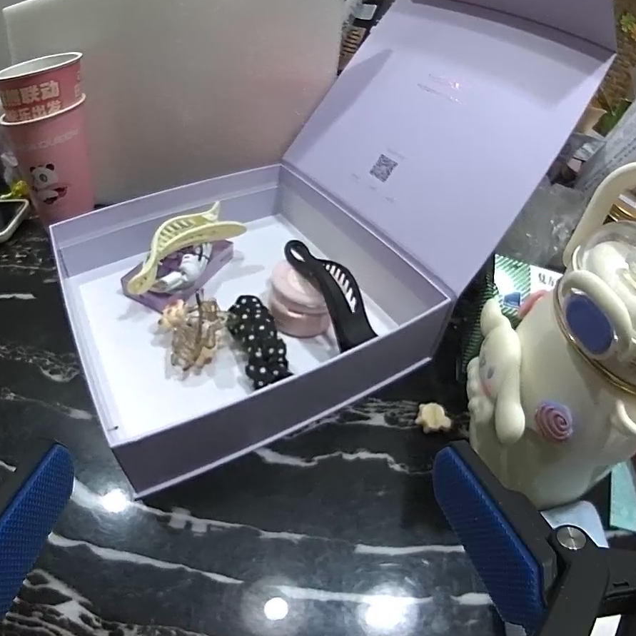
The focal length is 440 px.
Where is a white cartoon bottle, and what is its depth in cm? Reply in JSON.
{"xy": [599, 353], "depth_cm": 13.2}
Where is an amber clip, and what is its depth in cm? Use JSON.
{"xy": [190, 336], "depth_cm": 28.7}
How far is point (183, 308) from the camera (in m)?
0.296
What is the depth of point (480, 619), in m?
0.168
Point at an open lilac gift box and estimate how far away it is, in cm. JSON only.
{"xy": [190, 454], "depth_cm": 22.8}
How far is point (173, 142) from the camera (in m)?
0.406
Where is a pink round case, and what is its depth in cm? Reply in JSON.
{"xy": [295, 303], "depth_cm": 30.0}
